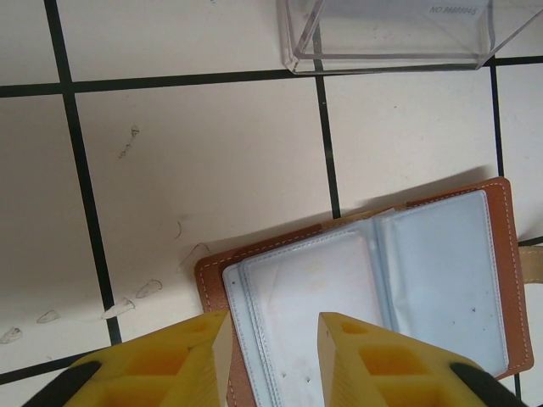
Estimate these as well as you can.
the surface at (260, 62) depth (from camera): 13.9cm.
depth of the surface at (299, 61): 14.3cm.
the surface at (411, 77) vs the surface at (273, 345) depth delta: 2.3cm.
the surface at (497, 41) range from camera: 17.3cm.
the surface at (253, 197) distance from lens: 14.2cm.
the surface at (253, 197) distance from the surface at (497, 41): 15.3cm.
